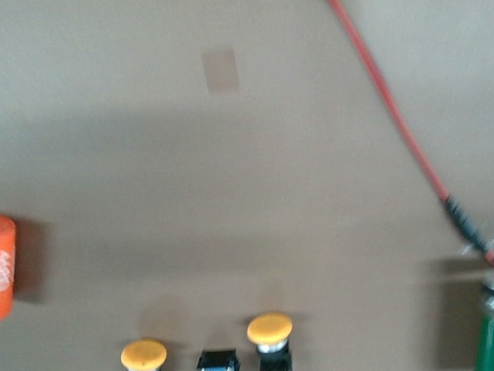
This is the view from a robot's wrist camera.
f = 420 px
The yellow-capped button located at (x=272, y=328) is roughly 3.8cm across.
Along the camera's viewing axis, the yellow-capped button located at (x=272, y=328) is 35.4cm out.
